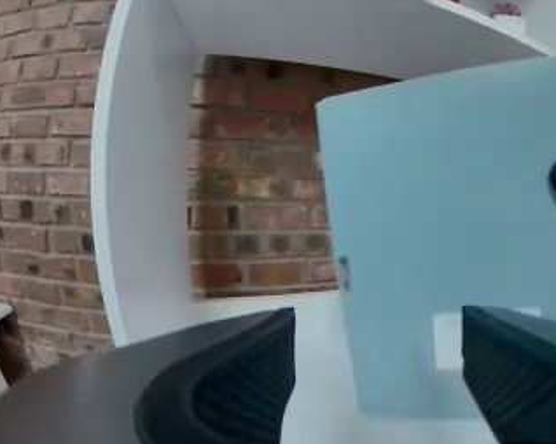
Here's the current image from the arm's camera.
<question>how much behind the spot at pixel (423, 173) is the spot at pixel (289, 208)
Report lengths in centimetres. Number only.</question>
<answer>37.1</answer>
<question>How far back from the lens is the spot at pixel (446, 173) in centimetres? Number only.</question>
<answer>16.9</answer>
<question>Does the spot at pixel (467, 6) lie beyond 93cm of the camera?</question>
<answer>No</answer>
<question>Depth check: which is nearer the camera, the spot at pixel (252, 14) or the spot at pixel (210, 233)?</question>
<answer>spot at pixel (252, 14)</answer>
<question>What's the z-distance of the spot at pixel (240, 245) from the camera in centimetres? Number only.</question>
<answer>56.3</answer>
